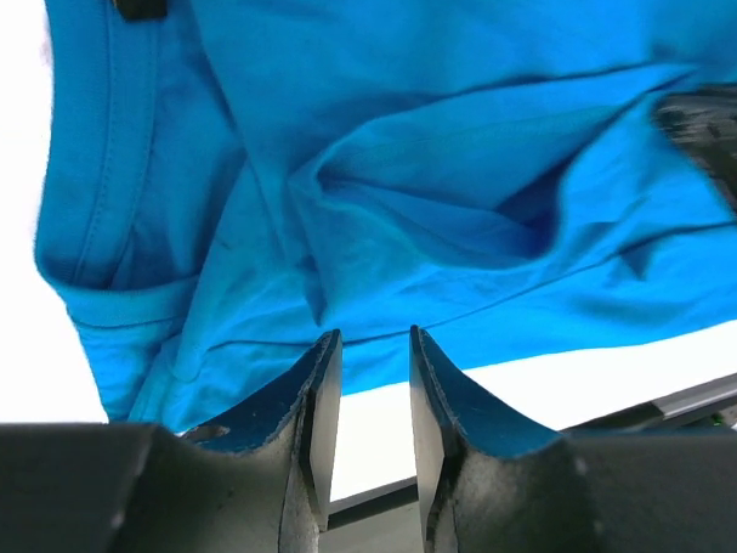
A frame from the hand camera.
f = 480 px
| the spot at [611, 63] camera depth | 6.3 inches |
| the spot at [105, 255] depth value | 5.5 inches |
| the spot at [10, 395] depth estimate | 6.4 inches |
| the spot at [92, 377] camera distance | 6.5 inches |
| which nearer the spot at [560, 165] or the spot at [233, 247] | The spot at [233, 247] |
